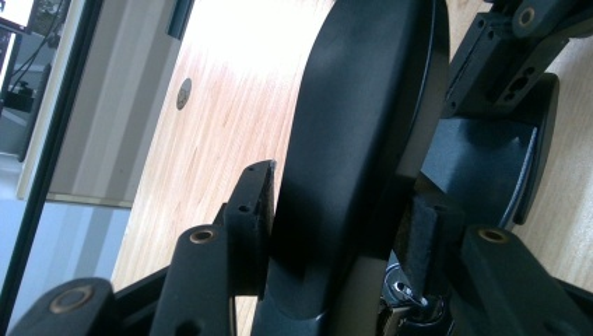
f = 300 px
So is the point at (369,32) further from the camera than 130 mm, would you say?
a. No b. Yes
a.
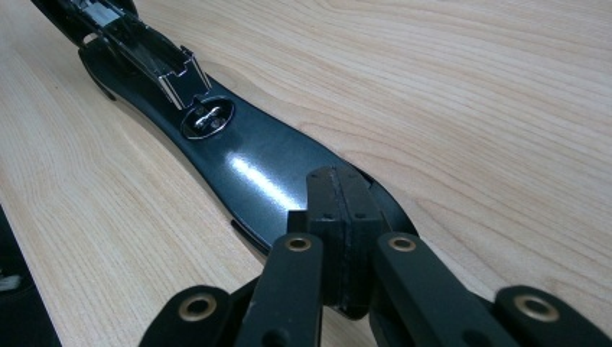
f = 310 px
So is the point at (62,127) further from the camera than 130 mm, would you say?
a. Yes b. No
a.
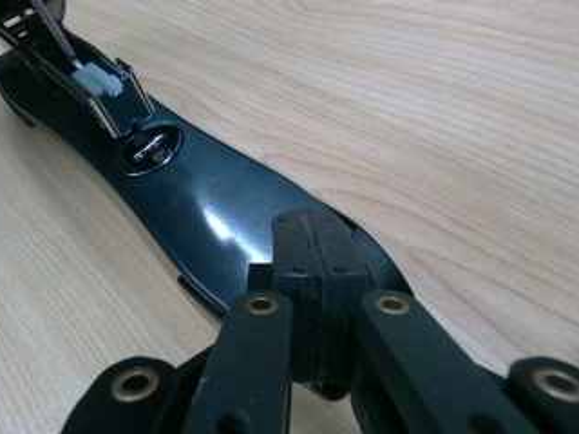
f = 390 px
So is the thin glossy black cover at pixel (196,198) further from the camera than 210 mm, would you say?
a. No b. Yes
a.
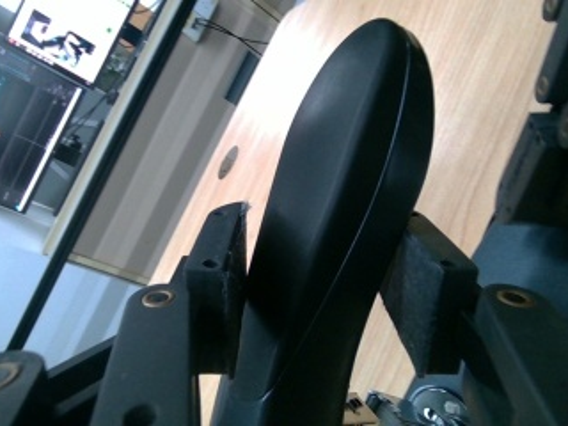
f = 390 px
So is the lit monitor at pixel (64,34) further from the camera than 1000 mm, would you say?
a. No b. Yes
b.
